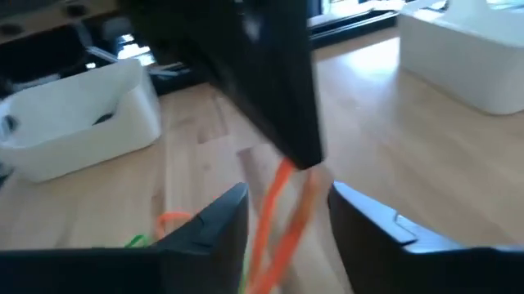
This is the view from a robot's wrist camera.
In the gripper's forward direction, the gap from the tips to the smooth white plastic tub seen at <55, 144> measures 20.3 cm.
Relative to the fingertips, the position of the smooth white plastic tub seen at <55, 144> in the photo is higher.
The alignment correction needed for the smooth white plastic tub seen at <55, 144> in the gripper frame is 26.8 cm left and 5.2 cm down.
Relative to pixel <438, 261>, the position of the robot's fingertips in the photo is higher.
